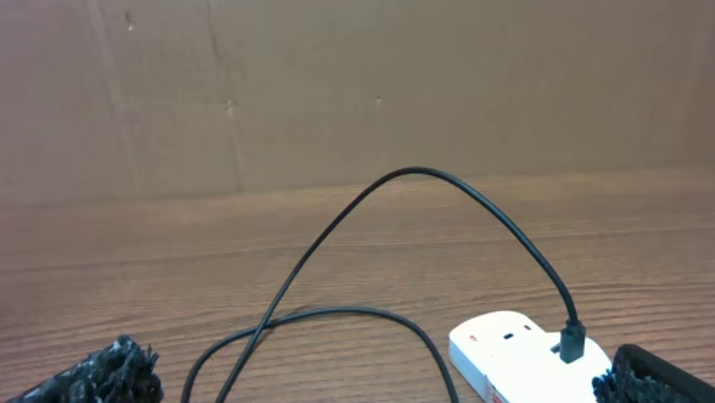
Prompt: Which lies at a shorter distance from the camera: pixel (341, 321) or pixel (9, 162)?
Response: pixel (341, 321)

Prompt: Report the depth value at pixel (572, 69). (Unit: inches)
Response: 21.8 in

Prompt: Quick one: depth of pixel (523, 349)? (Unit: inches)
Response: 12.0 in

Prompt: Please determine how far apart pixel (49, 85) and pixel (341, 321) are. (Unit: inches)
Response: 19.3 in

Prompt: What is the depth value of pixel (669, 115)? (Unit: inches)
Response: 22.5 in

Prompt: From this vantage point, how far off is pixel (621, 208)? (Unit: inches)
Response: 19.7 in

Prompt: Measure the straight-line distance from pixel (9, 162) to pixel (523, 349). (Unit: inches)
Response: 26.8 in

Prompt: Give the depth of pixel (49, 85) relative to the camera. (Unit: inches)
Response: 23.4 in

